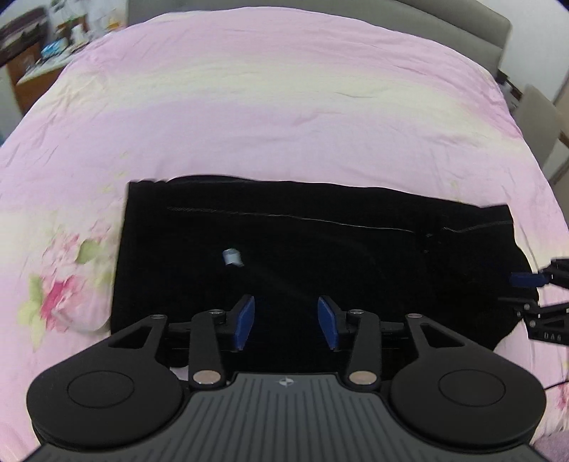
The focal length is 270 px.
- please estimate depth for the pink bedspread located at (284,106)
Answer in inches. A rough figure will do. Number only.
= 18
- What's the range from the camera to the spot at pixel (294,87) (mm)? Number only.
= 499
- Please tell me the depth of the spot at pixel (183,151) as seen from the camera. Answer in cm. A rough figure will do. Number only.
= 36
